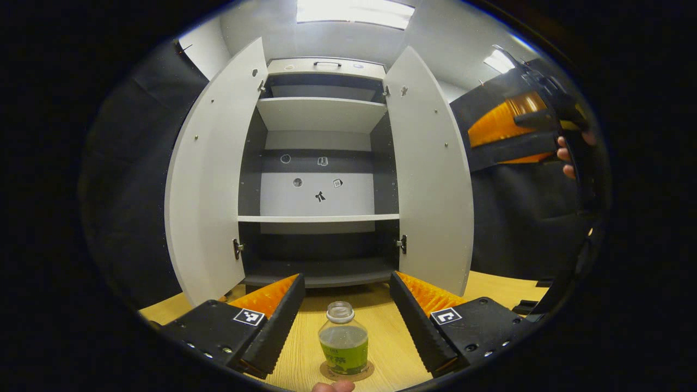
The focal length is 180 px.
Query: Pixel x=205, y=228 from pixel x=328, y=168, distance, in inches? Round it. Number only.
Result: 21
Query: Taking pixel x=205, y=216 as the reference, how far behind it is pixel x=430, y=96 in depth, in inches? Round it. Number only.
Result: 3
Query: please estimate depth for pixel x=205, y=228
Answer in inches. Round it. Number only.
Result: 9
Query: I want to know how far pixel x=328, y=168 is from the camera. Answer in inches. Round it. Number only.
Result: 28
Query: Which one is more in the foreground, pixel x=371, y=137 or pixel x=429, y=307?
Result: pixel x=429, y=307
